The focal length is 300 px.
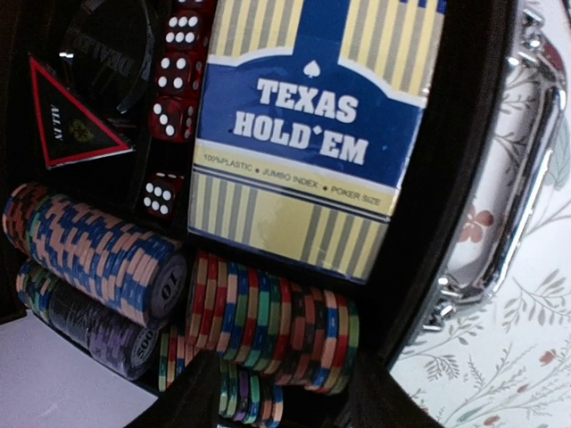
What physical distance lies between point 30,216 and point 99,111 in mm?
59

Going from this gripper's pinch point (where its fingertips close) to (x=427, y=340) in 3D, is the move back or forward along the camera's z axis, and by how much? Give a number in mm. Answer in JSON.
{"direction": "forward", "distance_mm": 30}

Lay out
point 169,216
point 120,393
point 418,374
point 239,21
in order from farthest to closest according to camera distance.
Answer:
point 120,393 → point 418,374 → point 169,216 → point 239,21

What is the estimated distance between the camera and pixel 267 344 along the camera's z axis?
0.303 ft

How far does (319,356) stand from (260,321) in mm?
22

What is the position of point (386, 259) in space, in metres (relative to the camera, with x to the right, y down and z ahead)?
(0.032, 0.015, 0.090)

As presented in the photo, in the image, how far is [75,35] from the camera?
0.106 meters

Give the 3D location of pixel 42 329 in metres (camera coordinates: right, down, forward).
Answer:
(-0.195, 0.097, 0.179)

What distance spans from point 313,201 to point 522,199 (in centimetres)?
8.1

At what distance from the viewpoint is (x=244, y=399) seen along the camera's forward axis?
10.7 cm

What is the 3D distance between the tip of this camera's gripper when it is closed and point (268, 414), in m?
0.037

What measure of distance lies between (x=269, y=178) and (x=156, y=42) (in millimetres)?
69

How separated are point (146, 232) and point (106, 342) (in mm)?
59

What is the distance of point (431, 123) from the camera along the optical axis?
0.247ft

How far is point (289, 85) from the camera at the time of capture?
8.0 centimetres

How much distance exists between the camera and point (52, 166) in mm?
121

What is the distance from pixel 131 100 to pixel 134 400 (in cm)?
21.5

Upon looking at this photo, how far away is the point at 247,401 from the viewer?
0.108 m

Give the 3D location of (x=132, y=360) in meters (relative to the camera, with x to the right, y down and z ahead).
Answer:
(-0.071, 0.071, 0.119)

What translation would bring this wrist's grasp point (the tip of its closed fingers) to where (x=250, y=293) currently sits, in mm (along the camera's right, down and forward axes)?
(-11, -24, 3)

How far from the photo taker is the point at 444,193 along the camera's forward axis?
71 mm

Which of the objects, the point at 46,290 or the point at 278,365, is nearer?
the point at 278,365

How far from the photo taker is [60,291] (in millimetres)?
123

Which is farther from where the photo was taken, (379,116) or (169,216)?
(169,216)

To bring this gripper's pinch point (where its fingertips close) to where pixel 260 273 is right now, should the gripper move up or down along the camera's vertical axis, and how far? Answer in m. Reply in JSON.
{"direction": "up", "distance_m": 0.030}

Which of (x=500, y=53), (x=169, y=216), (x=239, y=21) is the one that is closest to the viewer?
(x=500, y=53)

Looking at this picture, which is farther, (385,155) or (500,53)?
(385,155)
